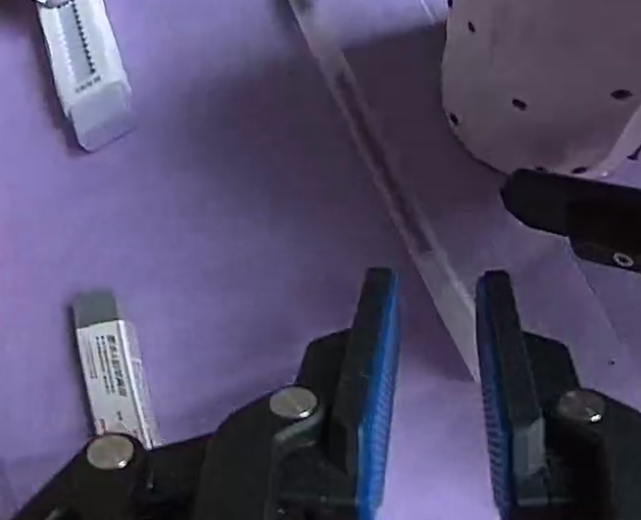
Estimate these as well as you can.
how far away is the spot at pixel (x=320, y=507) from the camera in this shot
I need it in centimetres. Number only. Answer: 7.4
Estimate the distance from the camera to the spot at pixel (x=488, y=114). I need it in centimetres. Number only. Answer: 14.6
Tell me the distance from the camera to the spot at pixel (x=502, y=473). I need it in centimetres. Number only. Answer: 7.6
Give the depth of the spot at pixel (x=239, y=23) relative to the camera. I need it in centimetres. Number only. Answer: 19.6
